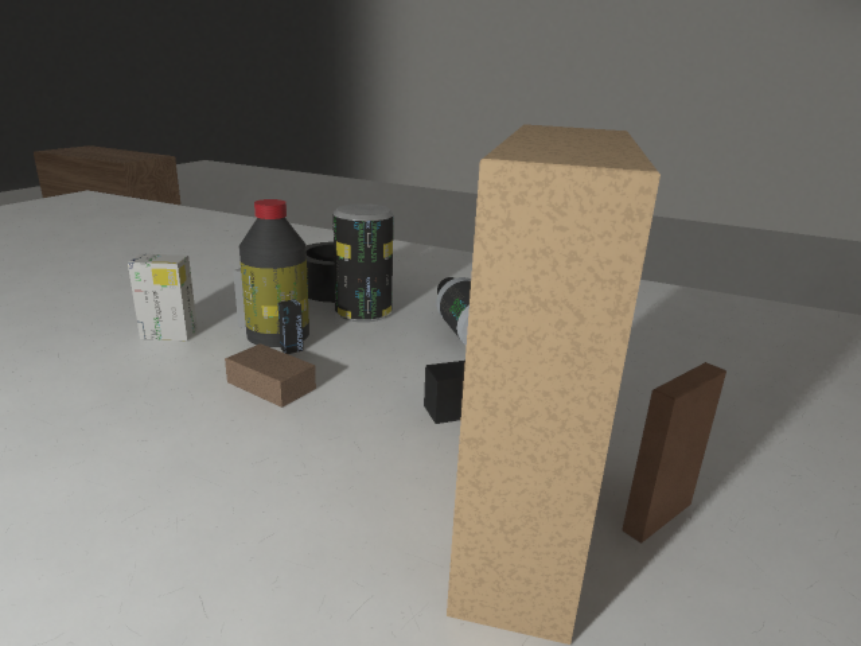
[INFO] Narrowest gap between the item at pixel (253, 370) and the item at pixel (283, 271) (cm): 4.3
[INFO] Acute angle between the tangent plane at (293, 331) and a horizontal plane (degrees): 90
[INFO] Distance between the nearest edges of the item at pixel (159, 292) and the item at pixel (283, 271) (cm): 5.4
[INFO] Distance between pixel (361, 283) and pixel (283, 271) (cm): 10.0
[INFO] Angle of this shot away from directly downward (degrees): 67
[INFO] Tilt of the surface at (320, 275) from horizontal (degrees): 90
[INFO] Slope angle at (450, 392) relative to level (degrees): 90
